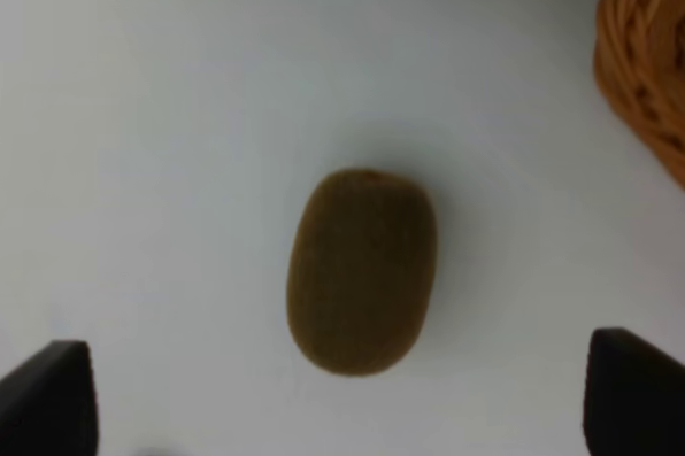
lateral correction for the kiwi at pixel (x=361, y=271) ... Right.
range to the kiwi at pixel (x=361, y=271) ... 24.3 centimetres.
